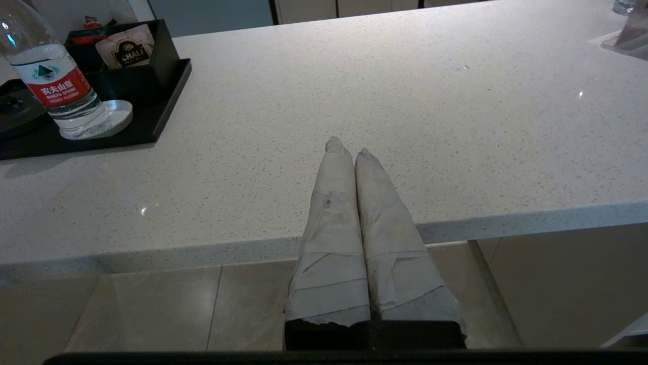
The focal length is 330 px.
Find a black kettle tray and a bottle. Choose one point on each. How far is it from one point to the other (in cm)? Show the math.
Black kettle tray: at (41, 142), depth ≈ 43.8 cm
Bottle: at (32, 49), depth ≈ 37.4 cm
Difference in the image plane ≈ 10.9 cm
Depth difference = 43.8 − 37.4 = 6.4 cm
Total distance = √(difference in the image plane² + depth difference²) = √(10.9² + 6.4²) = 12.6 cm
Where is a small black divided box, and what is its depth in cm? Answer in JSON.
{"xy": [147, 85], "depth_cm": 49.6}
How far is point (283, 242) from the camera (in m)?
0.307
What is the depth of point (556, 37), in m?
0.516
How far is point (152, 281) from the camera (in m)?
1.306
